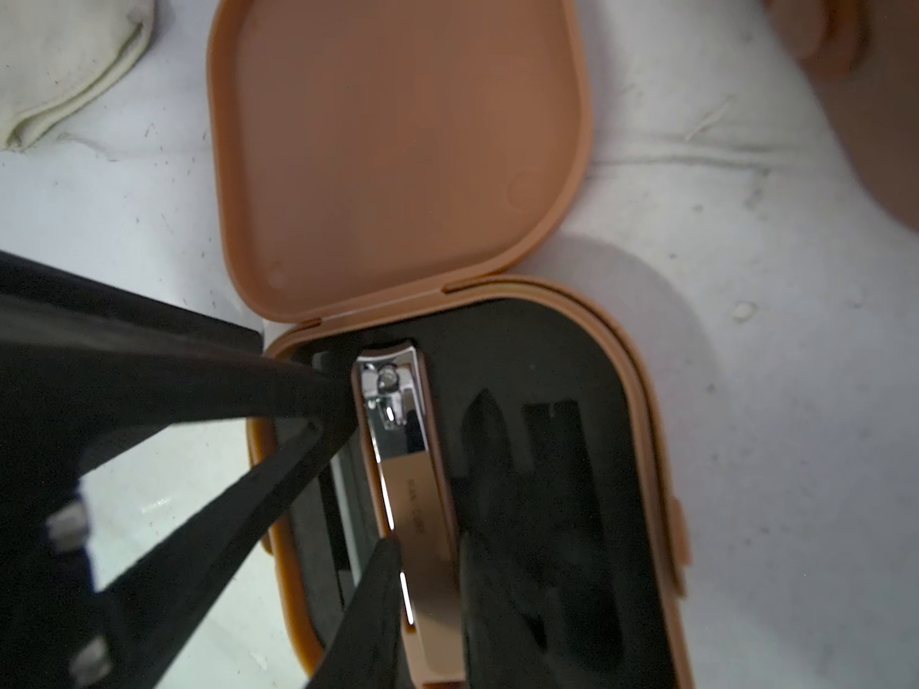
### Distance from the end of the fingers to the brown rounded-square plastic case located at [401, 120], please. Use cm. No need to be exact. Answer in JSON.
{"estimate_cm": 10}

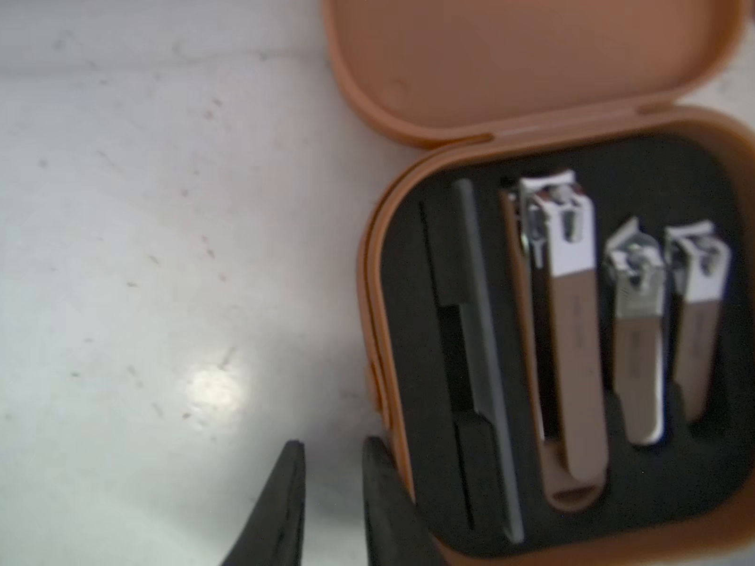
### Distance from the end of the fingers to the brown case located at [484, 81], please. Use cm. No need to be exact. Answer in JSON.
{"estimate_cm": 11}

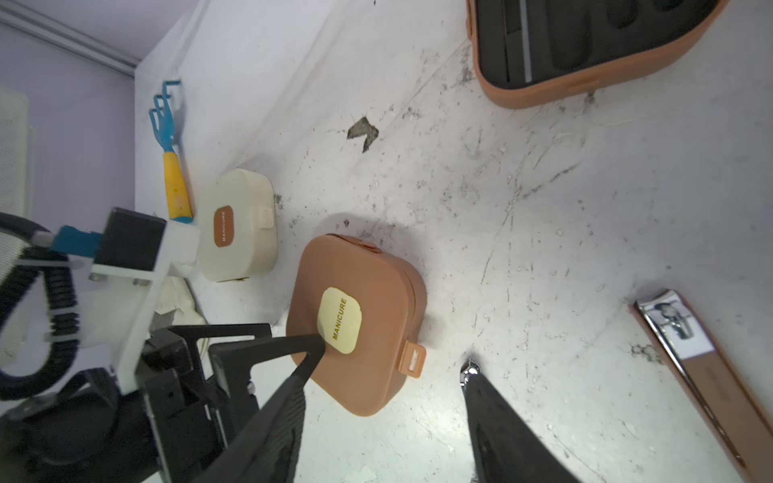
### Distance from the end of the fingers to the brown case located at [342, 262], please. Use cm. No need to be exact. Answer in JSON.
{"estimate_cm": 12}

